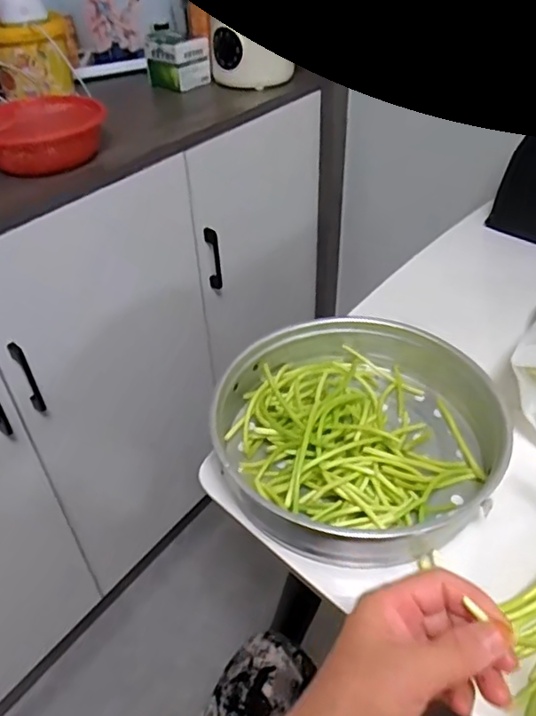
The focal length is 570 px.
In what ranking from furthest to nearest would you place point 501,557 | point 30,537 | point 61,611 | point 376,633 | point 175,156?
point 61,611 → point 30,537 → point 175,156 → point 501,557 → point 376,633

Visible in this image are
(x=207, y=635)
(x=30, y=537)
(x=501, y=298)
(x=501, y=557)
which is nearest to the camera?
(x=501, y=557)

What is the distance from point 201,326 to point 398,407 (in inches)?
21.54

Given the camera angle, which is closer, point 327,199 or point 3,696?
point 3,696

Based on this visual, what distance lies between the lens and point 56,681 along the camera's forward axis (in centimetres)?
109.8

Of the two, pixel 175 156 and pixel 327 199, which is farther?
pixel 327 199

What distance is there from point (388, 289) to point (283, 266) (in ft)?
1.567

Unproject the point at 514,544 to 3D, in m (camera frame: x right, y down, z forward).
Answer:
(0.207, 0.157, 0.480)

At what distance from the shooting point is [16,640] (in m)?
1.000

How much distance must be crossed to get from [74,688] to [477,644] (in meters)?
1.072

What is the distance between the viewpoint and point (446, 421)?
574 mm

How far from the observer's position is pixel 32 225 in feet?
2.300

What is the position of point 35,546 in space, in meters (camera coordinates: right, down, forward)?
(-0.393, 0.319, 0.966)

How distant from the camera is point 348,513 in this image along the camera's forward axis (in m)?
0.474

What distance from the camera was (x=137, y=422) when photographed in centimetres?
101.9

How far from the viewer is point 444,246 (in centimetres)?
82.9

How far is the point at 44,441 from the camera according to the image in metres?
0.863

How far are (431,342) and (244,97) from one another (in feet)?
2.207

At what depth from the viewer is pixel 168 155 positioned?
84.6cm

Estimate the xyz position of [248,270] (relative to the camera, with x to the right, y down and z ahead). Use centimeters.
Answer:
(-3.7, -16.9, 110.4)

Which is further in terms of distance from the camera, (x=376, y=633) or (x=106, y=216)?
(x=106, y=216)

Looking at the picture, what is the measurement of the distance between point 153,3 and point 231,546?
1124 millimetres

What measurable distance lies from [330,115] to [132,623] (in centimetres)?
110.2
